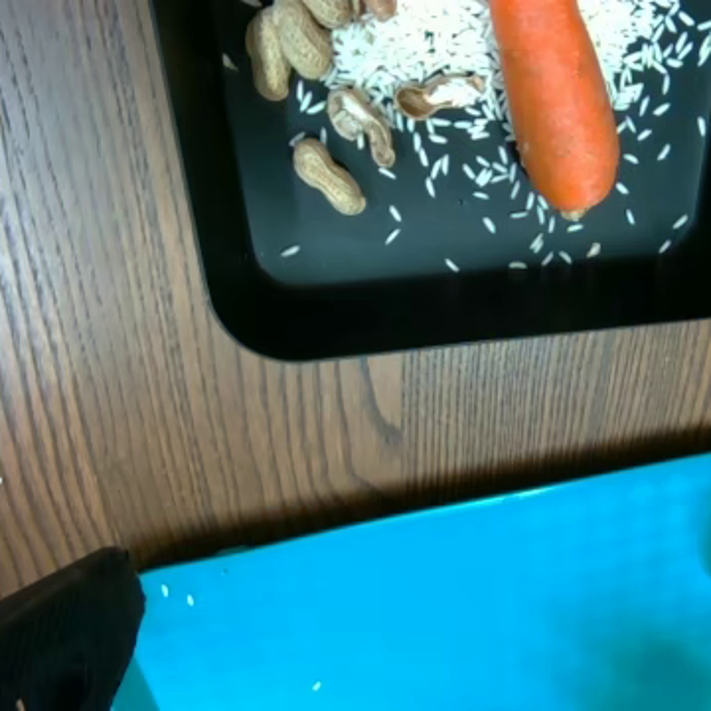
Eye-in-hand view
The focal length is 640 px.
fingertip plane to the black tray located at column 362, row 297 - 145 mm
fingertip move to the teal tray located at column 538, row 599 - right 46 mm, then down 179 mm, then forward 166 mm
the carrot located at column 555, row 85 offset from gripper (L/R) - right 32 mm
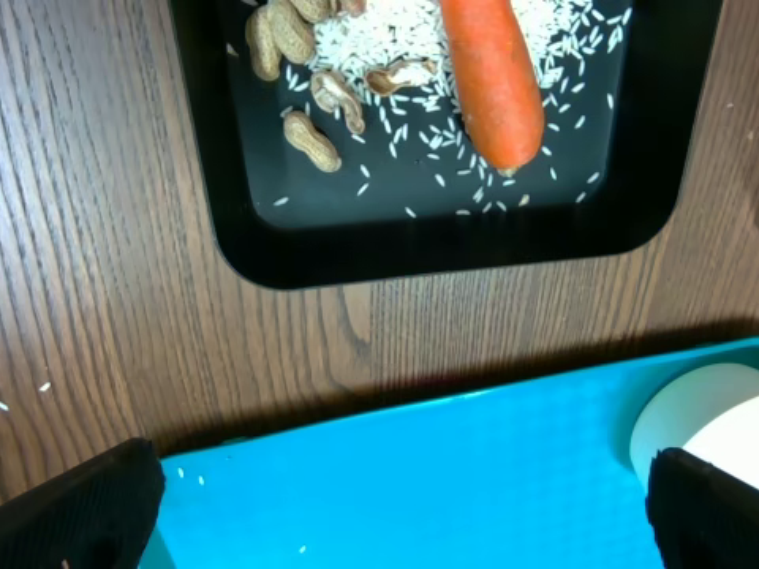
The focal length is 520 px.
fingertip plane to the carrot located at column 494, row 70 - 132 mm
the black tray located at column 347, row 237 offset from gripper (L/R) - left 26 mm
